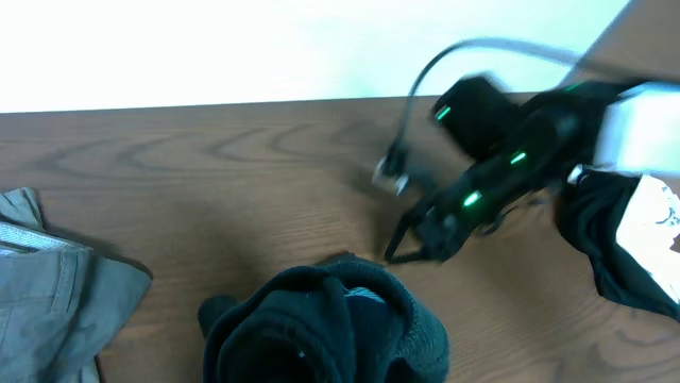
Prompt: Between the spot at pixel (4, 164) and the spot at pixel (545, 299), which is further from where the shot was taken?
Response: the spot at pixel (545, 299)

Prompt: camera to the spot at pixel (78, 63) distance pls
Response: 44.2 centimeters

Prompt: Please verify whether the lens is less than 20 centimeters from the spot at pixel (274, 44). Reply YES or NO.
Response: NO

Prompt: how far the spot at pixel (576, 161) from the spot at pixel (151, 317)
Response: 41.9 centimeters

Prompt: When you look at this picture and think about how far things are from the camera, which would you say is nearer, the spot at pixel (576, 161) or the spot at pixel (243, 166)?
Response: the spot at pixel (576, 161)

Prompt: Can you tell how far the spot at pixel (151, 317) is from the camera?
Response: 35.2 centimeters

